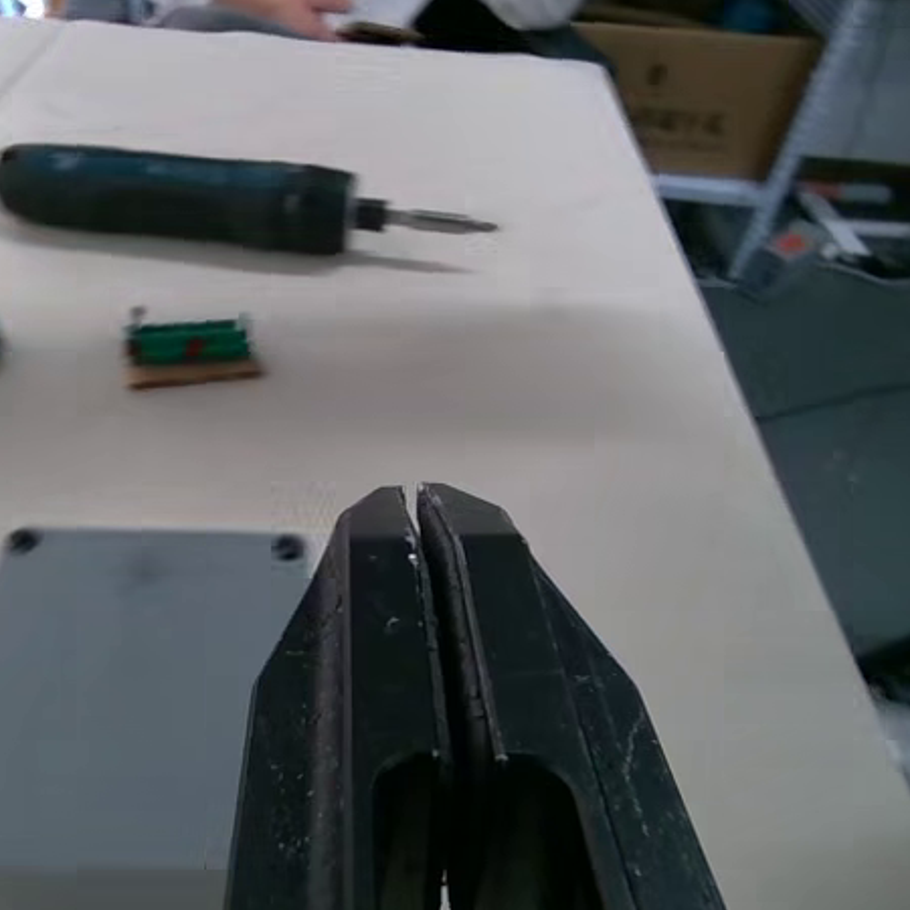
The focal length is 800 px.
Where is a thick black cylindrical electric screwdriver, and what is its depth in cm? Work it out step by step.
Location: (288, 207)
Edges: (240, 243), (248, 160)
Apparent size = √((248 - 240)² + (243 - 160)²) = 83 px
Physical size ≈ 3.7 cm
Distance from the camera = focal length · physical size / apparent size = 800 · 3.7 / 83 = 35.7 cm
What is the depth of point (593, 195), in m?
0.44
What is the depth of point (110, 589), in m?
0.17
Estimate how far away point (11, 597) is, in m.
0.17
